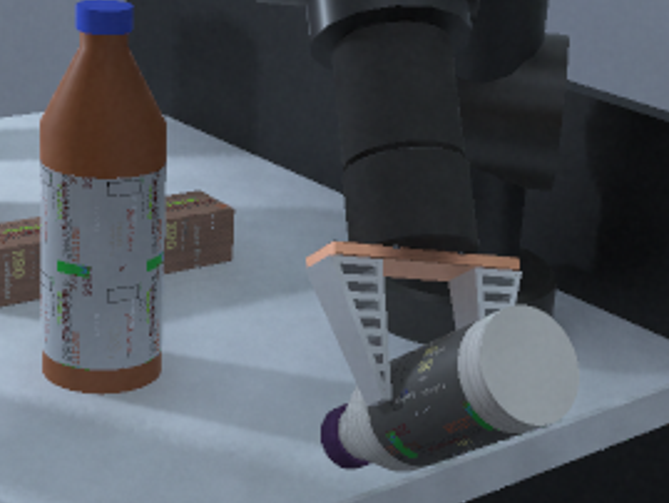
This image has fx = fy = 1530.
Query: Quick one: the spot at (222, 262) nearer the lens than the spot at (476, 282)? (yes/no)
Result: no
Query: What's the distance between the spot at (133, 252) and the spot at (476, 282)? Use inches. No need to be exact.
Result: 10 in
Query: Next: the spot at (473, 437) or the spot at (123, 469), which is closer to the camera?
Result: the spot at (473, 437)
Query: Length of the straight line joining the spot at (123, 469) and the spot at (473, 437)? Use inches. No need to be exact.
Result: 10 in
